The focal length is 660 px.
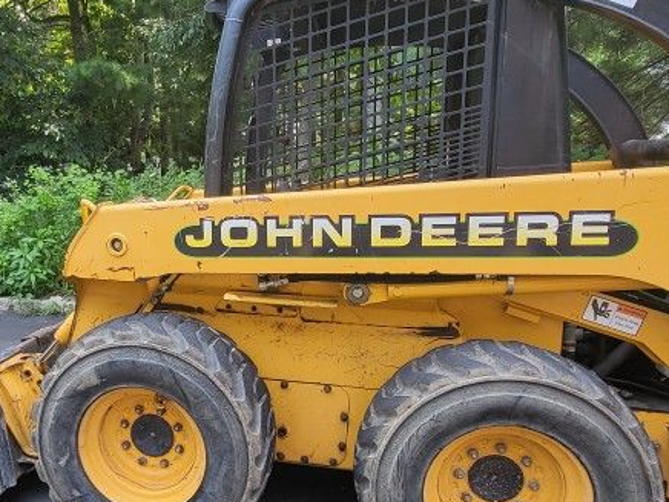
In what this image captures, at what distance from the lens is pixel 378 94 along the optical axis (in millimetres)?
2604

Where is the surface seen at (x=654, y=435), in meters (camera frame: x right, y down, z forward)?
(1.16, 0.70, 2.78)

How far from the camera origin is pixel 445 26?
252cm

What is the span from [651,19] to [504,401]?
4.64ft

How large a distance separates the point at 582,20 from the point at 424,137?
9.82 feet

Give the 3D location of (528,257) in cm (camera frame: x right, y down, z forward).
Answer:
(62, 3, 241)

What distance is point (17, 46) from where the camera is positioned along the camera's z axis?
10.2 meters

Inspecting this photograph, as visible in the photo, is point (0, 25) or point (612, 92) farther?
point (0, 25)

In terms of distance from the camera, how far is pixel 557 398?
240cm

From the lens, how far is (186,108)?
38.4ft

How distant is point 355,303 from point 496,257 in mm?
541

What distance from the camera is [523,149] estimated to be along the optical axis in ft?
8.27

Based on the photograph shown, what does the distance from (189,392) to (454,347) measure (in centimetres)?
100

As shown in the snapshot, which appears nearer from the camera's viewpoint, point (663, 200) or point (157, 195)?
point (663, 200)

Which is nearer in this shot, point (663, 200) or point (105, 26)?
point (663, 200)

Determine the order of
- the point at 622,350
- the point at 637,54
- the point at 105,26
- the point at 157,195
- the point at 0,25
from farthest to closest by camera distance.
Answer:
the point at 105,26, the point at 0,25, the point at 157,195, the point at 637,54, the point at 622,350

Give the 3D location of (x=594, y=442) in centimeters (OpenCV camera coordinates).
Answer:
(83, 64, 241)

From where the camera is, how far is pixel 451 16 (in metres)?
2.55

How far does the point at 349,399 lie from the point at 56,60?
10213 millimetres

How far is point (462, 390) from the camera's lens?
2412 millimetres

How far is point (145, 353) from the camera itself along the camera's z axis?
2493mm

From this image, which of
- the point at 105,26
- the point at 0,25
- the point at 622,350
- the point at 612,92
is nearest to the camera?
the point at 622,350

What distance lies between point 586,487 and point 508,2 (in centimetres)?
170
